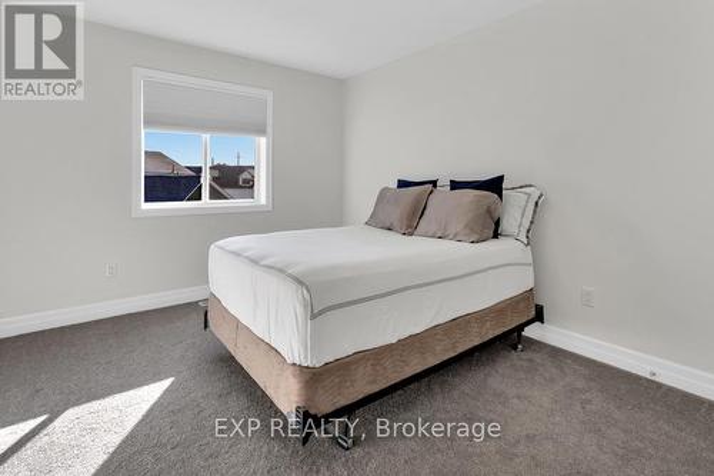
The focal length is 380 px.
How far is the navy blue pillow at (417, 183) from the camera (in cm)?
344.7
